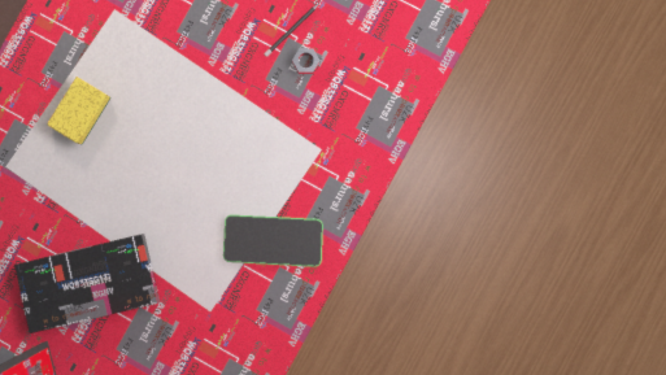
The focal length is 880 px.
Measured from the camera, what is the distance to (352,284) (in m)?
2.315

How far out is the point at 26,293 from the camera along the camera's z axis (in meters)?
1.366

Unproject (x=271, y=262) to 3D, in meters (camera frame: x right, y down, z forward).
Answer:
(-0.097, 0.120, 1.406)

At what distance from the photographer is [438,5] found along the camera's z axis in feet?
4.715

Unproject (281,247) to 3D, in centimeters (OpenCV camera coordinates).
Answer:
(-8.3, 9.5, 140.7)

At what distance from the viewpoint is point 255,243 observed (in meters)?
1.405

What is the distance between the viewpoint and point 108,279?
137.3 cm

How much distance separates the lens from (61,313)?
136.8 centimetres

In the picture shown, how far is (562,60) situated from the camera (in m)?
2.355

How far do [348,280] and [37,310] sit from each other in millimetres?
1077

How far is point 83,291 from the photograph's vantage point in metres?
1.370

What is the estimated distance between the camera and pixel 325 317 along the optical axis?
90.95 inches

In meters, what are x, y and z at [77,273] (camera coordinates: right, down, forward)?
(-0.404, 0.137, 1.371)
